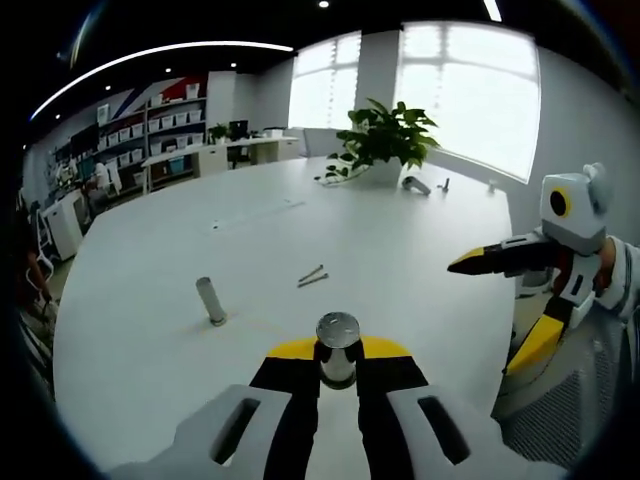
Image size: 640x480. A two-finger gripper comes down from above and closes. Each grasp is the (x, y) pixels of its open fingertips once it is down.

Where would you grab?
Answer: [[196, 308], [225, 295]]

